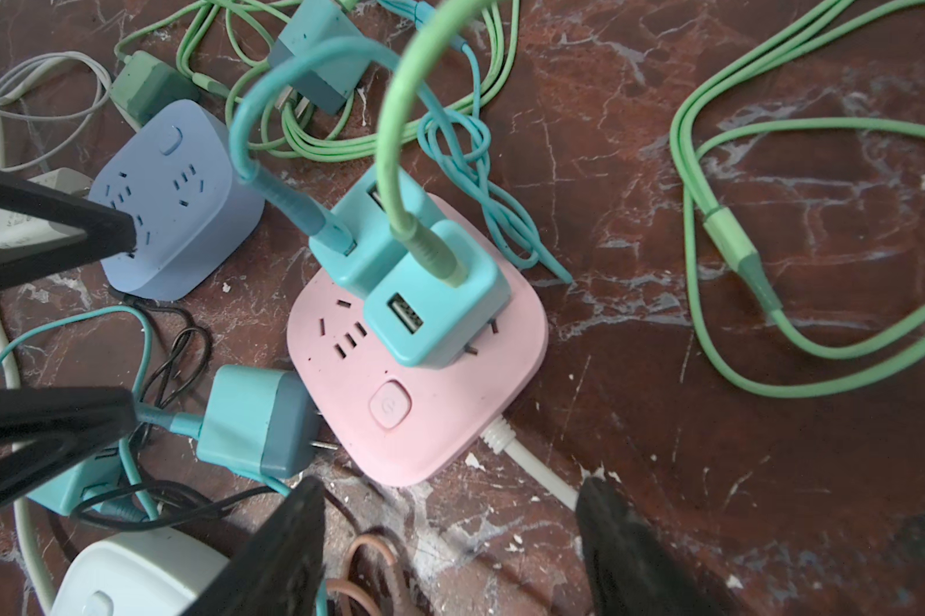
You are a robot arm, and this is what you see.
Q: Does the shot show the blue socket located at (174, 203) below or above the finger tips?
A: above
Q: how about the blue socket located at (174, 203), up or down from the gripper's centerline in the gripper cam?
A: up
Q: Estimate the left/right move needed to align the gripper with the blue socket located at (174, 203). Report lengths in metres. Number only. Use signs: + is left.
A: 0.151
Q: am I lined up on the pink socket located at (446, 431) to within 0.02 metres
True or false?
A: false
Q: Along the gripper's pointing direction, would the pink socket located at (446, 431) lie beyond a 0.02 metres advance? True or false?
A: true
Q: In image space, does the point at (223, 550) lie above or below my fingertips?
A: below
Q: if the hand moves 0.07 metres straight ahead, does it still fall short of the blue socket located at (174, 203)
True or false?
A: true
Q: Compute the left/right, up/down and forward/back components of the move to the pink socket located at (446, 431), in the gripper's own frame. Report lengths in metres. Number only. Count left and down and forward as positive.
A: [-0.002, 0.031, 0.046]
